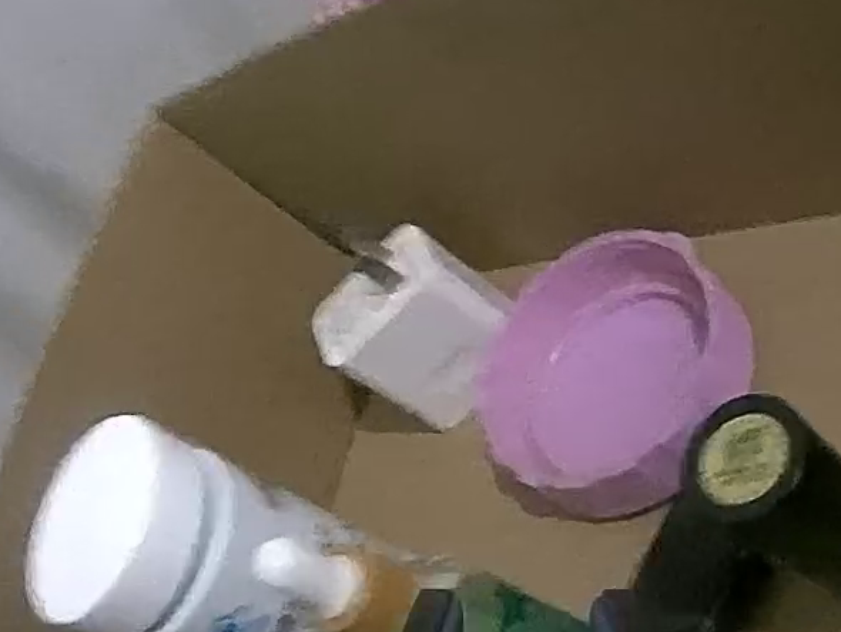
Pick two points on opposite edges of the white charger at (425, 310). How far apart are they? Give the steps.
Real size ≈ 4.6 cm
Edges: (375, 393), (457, 259)
Apparent size = √((457 - 375)² + (393 - 259)²) = 157 px
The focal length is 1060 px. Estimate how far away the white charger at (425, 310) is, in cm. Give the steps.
Distance from the camera = focal length · real size / apparent size = 1060 · 4.6 / 157 = 31.1 cm
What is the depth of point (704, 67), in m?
0.238
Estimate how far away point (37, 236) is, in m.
1.190
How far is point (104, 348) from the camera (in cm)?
27.8
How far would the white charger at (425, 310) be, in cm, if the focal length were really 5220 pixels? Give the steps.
Distance from the camera = focal length · real size / apparent size = 5220 · 4.6 / 157 = 152.9 cm
